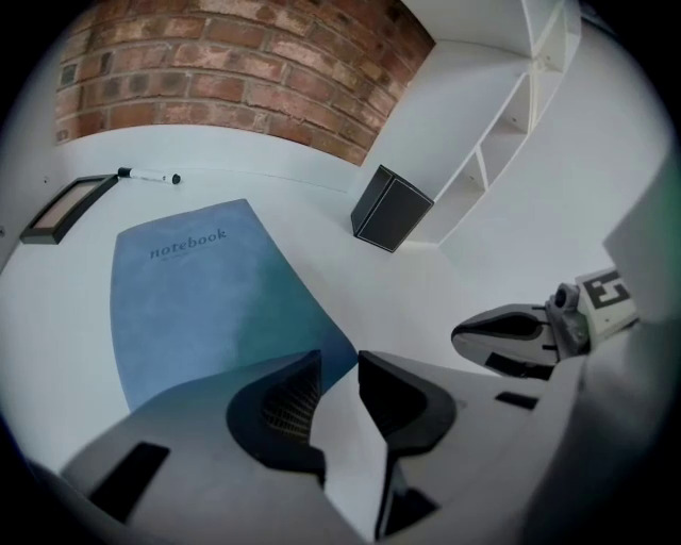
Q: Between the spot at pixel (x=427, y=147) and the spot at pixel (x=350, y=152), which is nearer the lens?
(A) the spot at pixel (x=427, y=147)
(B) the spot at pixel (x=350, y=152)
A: A
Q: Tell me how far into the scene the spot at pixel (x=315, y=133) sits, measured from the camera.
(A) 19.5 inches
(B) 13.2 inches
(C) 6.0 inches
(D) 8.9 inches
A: B
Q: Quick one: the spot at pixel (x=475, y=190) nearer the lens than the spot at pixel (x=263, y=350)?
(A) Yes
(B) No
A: B
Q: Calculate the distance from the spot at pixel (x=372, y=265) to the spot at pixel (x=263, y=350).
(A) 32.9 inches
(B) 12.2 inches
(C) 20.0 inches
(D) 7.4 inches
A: D
